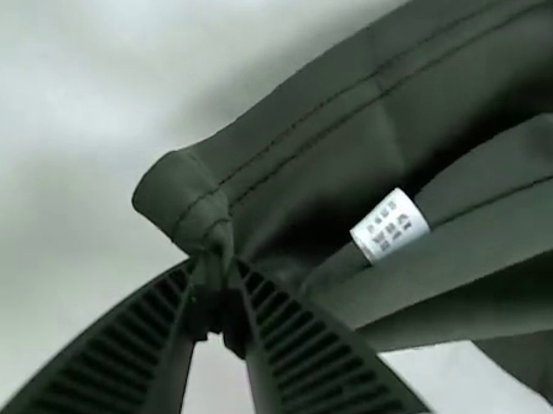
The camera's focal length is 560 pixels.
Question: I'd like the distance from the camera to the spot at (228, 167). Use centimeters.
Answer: 16.1 centimeters

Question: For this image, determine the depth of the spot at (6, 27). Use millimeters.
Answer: 171 millimeters

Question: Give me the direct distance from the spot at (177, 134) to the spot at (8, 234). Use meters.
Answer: 0.075 meters

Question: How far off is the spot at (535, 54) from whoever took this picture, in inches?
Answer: 6.5 inches

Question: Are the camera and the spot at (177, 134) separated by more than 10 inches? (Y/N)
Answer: N

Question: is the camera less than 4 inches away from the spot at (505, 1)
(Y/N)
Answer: N

